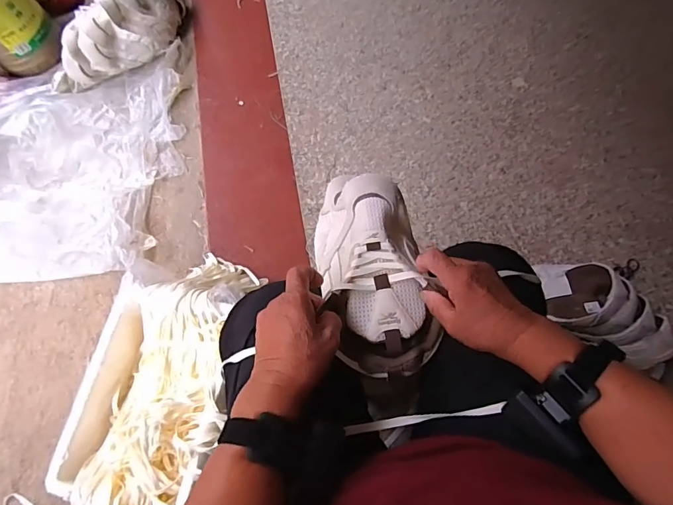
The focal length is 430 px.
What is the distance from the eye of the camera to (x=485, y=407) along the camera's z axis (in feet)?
1.331

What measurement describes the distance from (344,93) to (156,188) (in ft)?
1.728

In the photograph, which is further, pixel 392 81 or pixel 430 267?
pixel 392 81

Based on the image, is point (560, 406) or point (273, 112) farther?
point (273, 112)

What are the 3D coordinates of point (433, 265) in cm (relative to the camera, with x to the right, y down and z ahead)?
(9.4, 1.2, 41.3)

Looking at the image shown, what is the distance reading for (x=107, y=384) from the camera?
776 millimetres

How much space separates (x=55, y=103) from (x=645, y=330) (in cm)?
145.1

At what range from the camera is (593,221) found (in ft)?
3.102

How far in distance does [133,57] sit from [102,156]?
29.0cm

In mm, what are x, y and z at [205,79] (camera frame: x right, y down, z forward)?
(-342, -457, 1158)

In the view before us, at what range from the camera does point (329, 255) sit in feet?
1.645

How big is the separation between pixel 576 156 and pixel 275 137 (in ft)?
2.422

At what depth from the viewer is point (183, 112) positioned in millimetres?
1148

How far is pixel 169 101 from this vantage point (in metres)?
1.135

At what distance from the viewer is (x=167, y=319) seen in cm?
76.7

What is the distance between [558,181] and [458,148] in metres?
0.248

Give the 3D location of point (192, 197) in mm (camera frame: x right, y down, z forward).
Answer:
(-339, -130, 1042)

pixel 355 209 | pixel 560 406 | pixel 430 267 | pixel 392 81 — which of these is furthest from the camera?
pixel 392 81

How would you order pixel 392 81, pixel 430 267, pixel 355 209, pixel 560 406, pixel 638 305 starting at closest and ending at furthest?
pixel 560 406, pixel 430 267, pixel 355 209, pixel 638 305, pixel 392 81

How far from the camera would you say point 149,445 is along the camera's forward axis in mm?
659

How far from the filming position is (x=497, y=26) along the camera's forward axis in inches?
47.62

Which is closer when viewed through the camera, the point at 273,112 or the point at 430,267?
the point at 430,267

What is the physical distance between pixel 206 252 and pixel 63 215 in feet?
1.255
